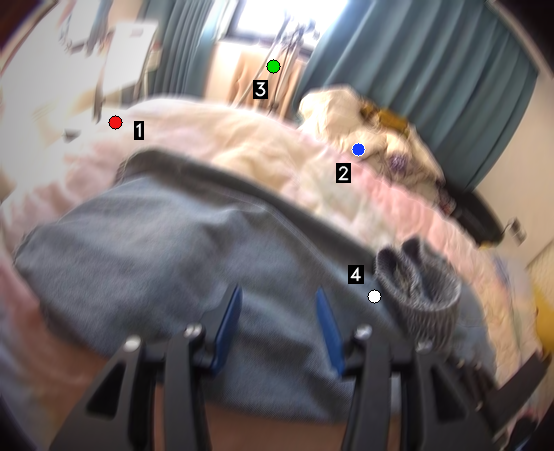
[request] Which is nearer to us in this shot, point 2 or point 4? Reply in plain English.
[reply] Point 4, by the look of it.
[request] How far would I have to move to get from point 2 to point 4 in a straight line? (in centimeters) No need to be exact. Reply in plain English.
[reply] 80 cm or so.
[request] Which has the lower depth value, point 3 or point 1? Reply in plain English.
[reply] Point 1 sits closer.
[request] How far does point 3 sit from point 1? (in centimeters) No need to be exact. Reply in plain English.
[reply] Around 103 cm.
